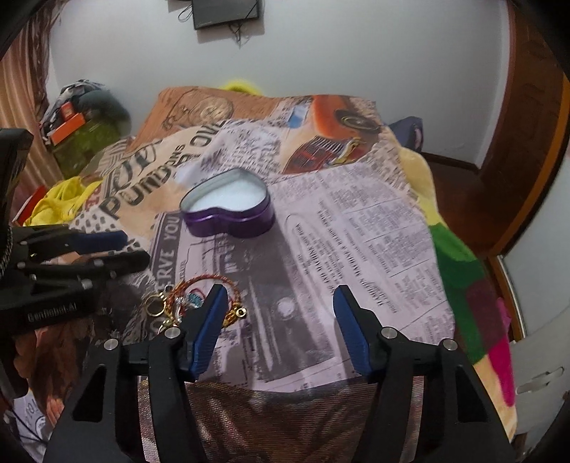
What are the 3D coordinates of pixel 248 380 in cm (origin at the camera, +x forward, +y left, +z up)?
(11.8, 1.9, -9.3)

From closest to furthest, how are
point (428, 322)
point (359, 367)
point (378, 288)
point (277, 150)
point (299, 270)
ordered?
1. point (359, 367)
2. point (428, 322)
3. point (378, 288)
4. point (299, 270)
5. point (277, 150)

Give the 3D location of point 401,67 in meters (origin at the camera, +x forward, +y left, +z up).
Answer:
(0.933, -0.794, 1.082)

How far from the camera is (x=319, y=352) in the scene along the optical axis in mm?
130

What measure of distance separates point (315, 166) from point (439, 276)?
23.3 cm

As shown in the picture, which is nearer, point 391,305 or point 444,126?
point 391,305

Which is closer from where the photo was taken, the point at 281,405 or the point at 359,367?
the point at 359,367

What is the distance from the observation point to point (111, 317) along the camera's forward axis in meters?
0.135

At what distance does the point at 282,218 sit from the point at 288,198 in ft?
0.118

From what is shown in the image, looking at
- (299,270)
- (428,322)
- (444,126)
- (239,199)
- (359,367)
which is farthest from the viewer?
(444,126)

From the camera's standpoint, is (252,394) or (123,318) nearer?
(252,394)

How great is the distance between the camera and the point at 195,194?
0.244 meters

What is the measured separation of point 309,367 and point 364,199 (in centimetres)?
20.0

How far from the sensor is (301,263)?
0.190m

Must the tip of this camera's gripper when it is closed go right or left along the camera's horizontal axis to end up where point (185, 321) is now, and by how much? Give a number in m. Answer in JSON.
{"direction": "left", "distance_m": 0.040}

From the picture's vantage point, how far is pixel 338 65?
1011 millimetres

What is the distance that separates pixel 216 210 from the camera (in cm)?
21.2

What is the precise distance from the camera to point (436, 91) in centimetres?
99.3

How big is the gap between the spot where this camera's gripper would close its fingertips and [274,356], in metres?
0.044

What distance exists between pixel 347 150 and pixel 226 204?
9.81 inches

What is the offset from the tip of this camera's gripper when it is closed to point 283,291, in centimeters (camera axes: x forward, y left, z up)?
(4.0, -0.3, -0.8)

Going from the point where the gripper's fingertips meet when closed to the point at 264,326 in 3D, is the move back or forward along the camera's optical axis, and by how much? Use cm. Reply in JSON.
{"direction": "forward", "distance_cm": 2.0}

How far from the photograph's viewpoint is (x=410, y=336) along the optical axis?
0.410 feet

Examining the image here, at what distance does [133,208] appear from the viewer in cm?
23.7

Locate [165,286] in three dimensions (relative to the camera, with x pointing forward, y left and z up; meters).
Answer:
(0.181, 0.104, -0.047)

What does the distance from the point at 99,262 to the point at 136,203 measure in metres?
0.161

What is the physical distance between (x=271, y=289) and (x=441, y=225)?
224 mm
